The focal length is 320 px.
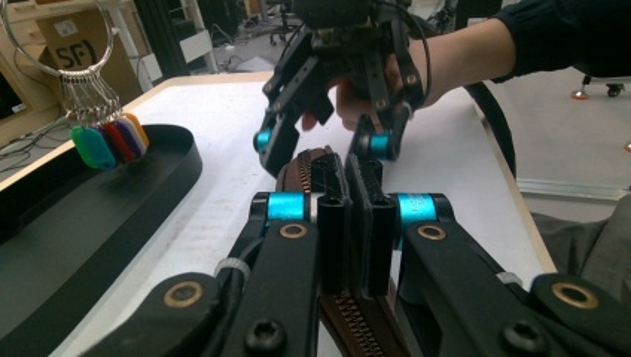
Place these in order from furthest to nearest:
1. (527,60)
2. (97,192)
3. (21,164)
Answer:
(21,164), (97,192), (527,60)

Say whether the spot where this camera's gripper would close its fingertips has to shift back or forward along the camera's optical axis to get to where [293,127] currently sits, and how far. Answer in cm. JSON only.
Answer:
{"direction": "forward", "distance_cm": 10.3}

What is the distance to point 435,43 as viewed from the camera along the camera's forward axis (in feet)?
0.911

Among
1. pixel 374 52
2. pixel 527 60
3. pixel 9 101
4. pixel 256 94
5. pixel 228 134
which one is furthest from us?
pixel 9 101

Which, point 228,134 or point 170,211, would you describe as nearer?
point 170,211

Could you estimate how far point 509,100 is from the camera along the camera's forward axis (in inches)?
72.39

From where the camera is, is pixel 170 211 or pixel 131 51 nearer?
pixel 170 211

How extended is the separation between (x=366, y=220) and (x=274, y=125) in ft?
0.490

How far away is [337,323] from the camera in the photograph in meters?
0.099

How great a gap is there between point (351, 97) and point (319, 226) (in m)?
0.179

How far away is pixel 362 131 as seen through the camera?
0.187 m

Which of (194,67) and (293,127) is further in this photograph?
(194,67)

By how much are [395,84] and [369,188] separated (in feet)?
0.446

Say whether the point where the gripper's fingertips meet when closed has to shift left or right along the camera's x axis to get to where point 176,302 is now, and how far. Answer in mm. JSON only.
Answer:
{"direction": "left", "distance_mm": 34}

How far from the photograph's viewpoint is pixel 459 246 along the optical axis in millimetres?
69

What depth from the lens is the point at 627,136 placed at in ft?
4.686

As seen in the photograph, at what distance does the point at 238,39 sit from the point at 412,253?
12.644 feet

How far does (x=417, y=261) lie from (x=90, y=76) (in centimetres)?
35.4

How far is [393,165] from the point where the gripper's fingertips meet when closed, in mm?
202

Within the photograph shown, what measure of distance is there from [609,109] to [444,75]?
194.9 cm

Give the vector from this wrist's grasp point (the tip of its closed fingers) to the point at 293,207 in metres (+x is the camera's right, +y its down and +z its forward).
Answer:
(-0.016, 0.000, -0.025)

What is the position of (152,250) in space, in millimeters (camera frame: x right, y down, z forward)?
(-127, 56, 250)

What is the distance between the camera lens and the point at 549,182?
1.239 meters

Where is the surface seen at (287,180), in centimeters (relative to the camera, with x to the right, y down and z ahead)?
(-1.1, 0.1, 13.1)

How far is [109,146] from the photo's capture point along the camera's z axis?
0.328 metres

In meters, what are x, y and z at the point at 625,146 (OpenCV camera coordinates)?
(1.325, -0.137, 1.371)

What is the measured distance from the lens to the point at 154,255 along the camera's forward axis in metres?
0.246
